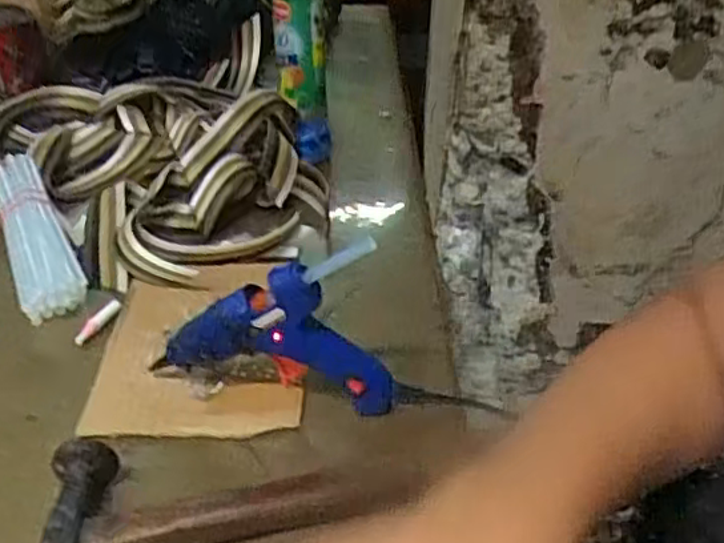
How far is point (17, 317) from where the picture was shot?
53.2cm

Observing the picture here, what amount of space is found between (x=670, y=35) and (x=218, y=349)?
31.6cm

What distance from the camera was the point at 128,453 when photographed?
435mm

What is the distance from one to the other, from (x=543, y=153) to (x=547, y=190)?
1.04 inches

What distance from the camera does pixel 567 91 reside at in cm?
46.0

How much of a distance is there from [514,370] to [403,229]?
0.455 ft

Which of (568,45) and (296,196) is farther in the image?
(296,196)

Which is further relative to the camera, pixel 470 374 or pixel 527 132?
pixel 470 374

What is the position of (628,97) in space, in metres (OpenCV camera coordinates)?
(0.161, -0.105, 0.465)

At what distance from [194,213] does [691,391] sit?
0.415 metres

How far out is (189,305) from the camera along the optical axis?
537 millimetres

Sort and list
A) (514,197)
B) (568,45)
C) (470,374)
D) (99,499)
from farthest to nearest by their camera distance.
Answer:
(470,374)
(514,197)
(568,45)
(99,499)

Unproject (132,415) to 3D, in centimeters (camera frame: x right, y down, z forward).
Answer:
(-13.6, 8.5, 45.9)

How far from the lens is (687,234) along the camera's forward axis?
0.516 metres

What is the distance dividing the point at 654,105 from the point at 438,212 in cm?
19.9

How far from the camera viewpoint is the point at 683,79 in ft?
1.499

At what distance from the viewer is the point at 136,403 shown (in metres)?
0.466

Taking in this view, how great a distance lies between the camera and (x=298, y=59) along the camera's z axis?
82.4 centimetres

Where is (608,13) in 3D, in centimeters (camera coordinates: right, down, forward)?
(14.0, -14.6, 43.5)

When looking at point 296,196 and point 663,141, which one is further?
point 296,196

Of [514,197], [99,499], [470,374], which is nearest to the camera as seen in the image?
[99,499]

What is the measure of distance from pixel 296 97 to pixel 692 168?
458 millimetres

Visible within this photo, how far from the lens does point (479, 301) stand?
0.617 meters
